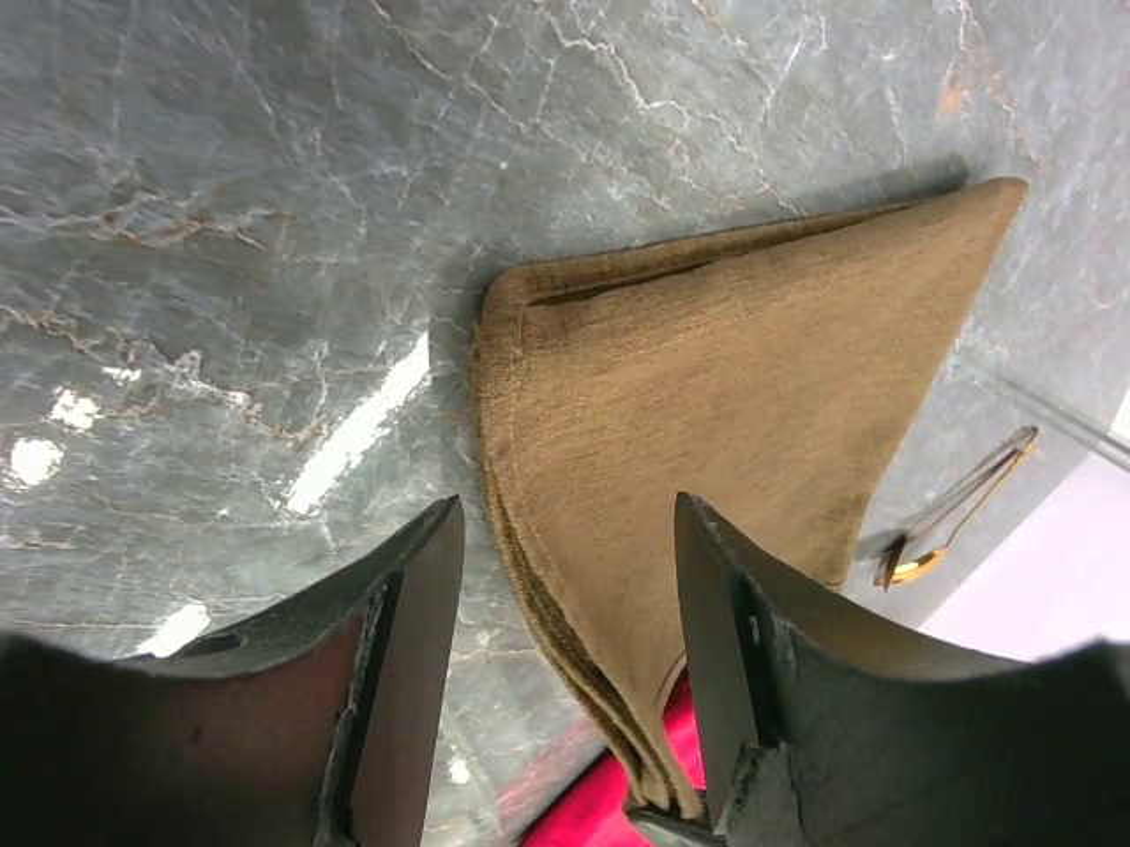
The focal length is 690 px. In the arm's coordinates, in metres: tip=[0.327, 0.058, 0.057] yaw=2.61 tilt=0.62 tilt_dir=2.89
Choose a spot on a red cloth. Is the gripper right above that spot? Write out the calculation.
Red cloth: at (587, 819)
Where the gripper would land: (479, 416)
Offset right in the image ≈ 0.041 m
Offset up in the image ≈ -0.347 m
Image right, in the arm's axes = (cos(yaw), sin(yaw)) = (cos(2.61), sin(2.61)) = (-0.862, 0.507)
Image up, in the arm's axes = (-sin(yaw), cos(yaw)) = (-0.507, -0.862)
Move = offset right * image right + offset up * image up = 0.041 * (-0.862, 0.507) + (-0.347) * (-0.507, -0.862) = (0.141, 0.320) m
Target = tip + move = (0.327, 0.058) + (0.141, 0.320) = (0.468, 0.378) m
Length of the move = sqrt(0.141^2 + 0.320^2) = 0.350 m
Lined up (within 0.02 m)? 0.350 >= 0.02, so no
